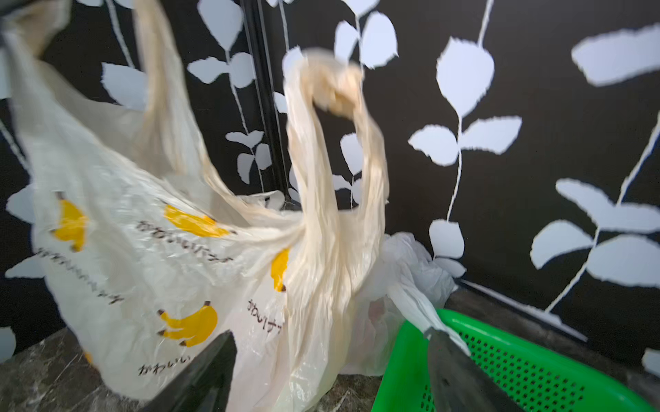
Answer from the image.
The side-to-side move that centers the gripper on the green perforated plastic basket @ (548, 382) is 10.4 in right.
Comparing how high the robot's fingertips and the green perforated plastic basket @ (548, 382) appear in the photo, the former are higher.
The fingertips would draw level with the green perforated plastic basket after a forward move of 4.1 in.
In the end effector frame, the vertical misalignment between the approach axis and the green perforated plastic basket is 8.3 in down.
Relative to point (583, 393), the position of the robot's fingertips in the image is higher.
